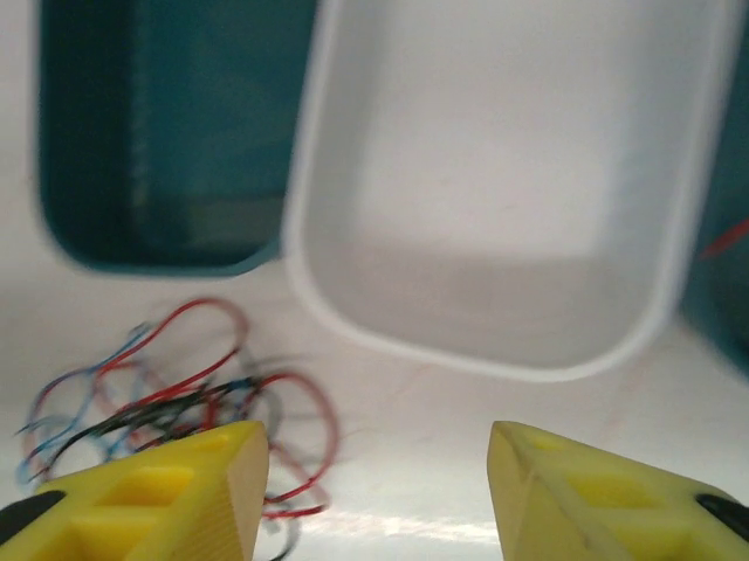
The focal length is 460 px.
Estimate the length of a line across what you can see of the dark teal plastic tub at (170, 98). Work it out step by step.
Actual size ≈ 14.1 cm
Edges: (39, 137), (291, 137)
Apparent size = 291 - 39 = 252 px
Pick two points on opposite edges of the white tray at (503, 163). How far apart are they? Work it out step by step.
Actual size ≈ 17.0 cm
Edges: (300, 131), (700, 201)
Apparent size = √((700 - 300)² + (201 - 131)²) = 406 px
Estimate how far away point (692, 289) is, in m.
0.21
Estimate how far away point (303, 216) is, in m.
0.21
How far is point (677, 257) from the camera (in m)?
0.18
